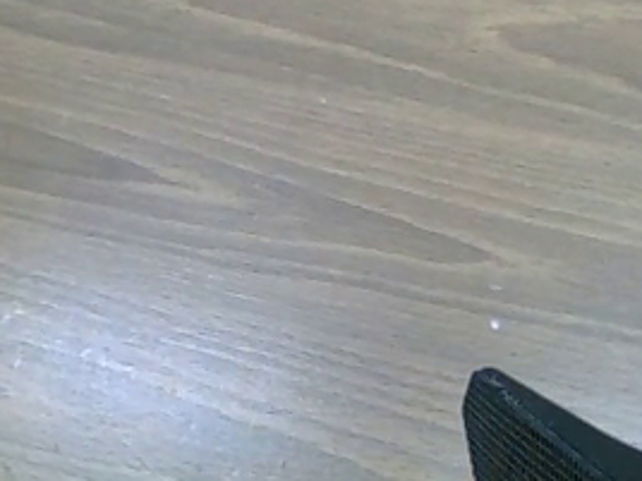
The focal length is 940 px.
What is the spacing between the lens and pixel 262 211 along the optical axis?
294mm

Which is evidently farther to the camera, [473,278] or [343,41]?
[343,41]

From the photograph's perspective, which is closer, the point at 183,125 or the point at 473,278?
the point at 473,278

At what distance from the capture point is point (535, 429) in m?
0.120

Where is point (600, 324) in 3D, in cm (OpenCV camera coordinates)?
(7.8, 2.4, 27.5)

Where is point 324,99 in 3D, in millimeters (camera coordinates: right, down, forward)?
(1, -45, 303)

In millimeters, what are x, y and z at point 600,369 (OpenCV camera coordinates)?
(78, 36, 271)

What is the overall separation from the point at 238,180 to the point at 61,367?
0.081 m

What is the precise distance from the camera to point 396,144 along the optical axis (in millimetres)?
296

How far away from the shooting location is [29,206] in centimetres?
30.2

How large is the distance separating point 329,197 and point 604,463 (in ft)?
0.637

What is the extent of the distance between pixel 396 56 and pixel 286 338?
0.318 ft

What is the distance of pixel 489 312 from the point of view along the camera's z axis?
279mm

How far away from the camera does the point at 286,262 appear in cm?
28.9

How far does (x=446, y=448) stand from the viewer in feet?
0.883

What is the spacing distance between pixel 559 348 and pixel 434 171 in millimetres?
64

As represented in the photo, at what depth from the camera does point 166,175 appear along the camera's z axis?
30.1cm

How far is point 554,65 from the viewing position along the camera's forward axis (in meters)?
0.298

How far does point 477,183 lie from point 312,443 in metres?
0.092

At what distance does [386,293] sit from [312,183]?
0.042 meters
